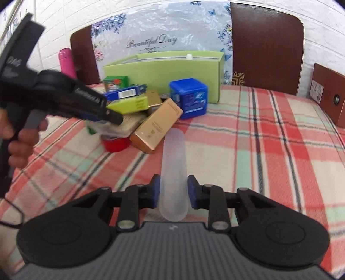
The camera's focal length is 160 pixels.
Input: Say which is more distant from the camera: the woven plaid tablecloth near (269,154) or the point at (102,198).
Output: woven plaid tablecloth near (269,154)
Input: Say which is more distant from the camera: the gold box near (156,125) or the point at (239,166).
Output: gold box near (156,125)
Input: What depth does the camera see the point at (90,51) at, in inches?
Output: 19.6
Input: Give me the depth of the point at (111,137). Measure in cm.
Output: 21.6
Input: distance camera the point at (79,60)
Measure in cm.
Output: 54.7
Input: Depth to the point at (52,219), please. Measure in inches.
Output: 1.9
